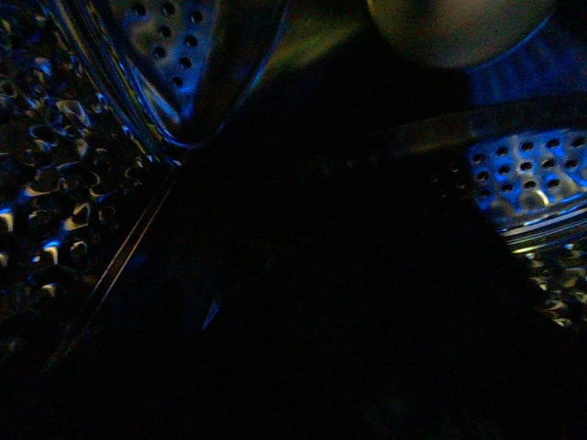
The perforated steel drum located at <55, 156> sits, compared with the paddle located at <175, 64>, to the left in the photo.
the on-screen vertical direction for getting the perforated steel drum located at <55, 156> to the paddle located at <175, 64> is up
